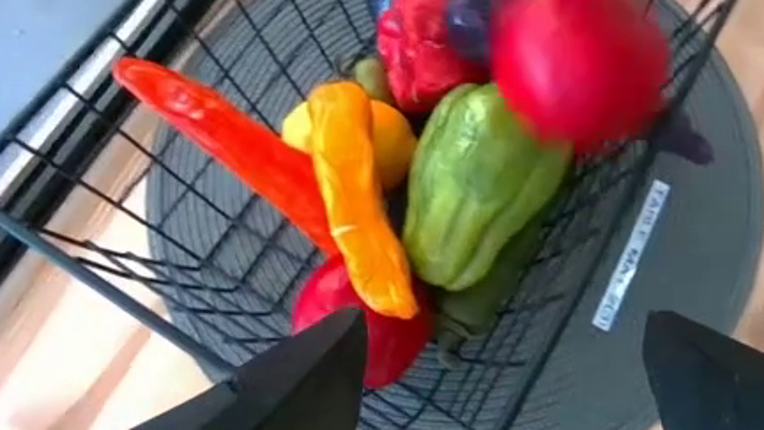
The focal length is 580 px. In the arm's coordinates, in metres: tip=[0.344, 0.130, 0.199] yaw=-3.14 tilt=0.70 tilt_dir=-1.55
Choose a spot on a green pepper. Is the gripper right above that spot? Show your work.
Green pepper: pixel (480, 179)
Going straight down, the gripper lands at: (492, 406)
Gap right in the picture ≈ -0.005 m
Gap up in the picture ≈ 0.090 m
Picture right, in the arm's axes = (cos(yaw), sin(yaw)) = (cos(-3.14), sin(-3.14)) = (-1.000, -0.002)
Picture up, in the arm's axes = (-sin(yaw), cos(yaw)) = (0.002, -1.000)
Move = gap right * picture right + gap up * picture up = -0.005 * (-1.000, -0.002) + 0.090 * (0.002, -1.000) = (0.005, -0.090) m
Target = tip + move = (0.344, 0.130) + (0.005, -0.090) = (0.349, 0.040) m
Distance to move = sqrt(0.005^2 + (-0.090)^2) = 0.090 m
Lined up (within 0.02 m)? 0.090 >= 0.02, so no
